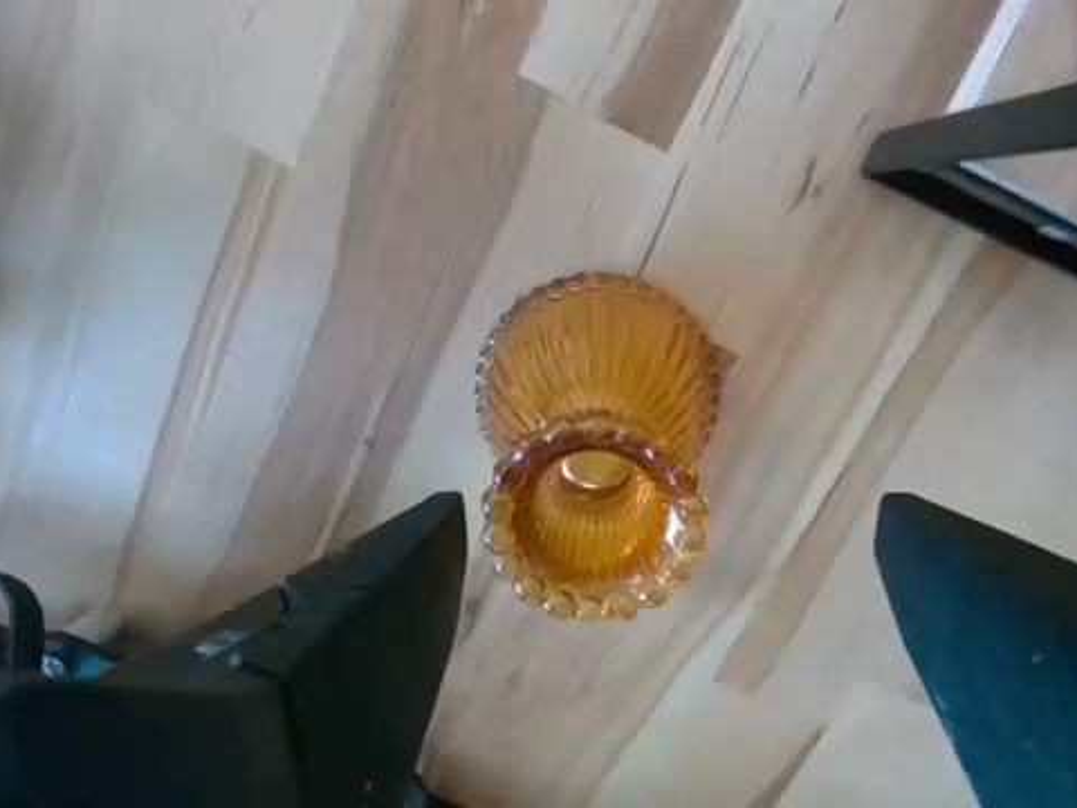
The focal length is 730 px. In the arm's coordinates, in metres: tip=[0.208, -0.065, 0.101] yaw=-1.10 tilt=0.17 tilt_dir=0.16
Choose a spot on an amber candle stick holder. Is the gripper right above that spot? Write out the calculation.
Amber candle stick holder: pixel (613, 322)
Where the gripper would land: (622, 408)
Error right in the picture ≈ -0.004 m
Error up in the picture ≈ 0.028 m
Picture right, in the arm's axes = (cos(yaw), sin(yaw)) = (cos(-1.10), sin(-1.10)) = (0.454, -0.891)
Picture up, in the arm's axes = (-sin(yaw), cos(yaw)) = (0.891, 0.454)
Move = error right × picture right + error up × picture up = -0.004 × (0.454, -0.891) + 0.028 × (0.891, 0.454) = (0.023, 0.016) m
New position = tip + move = (0.208, -0.065) + (0.023, 0.016) = (0.231, -0.049) m
Distance to move = √(0.023² + 0.016²) = 0.028 m
Lined up (within 0.02 m)? 0.028 ≥ 0.02, so no
